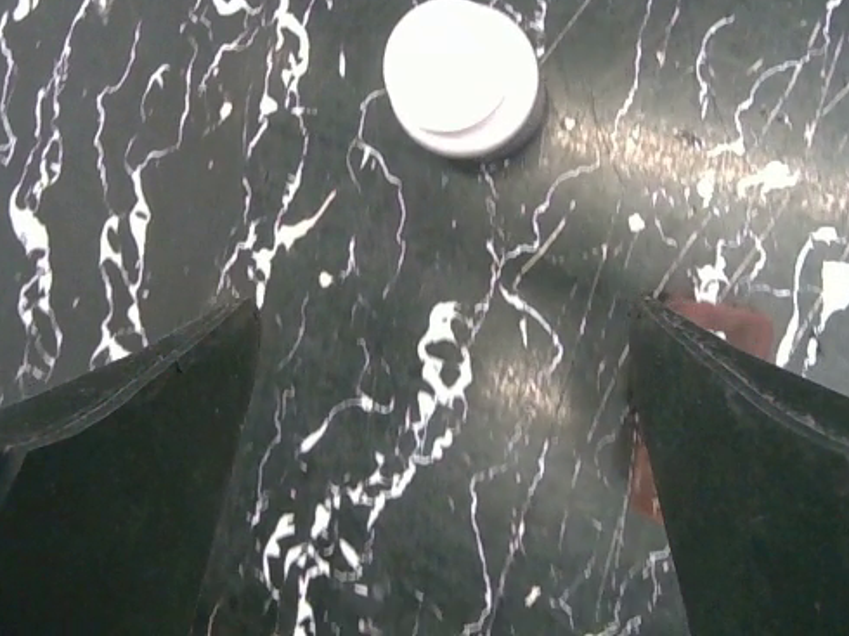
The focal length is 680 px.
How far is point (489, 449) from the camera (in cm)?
29.3
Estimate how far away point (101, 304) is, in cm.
32.9
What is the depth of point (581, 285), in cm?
28.2
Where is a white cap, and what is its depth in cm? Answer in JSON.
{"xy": [460, 71], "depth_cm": 20.0}
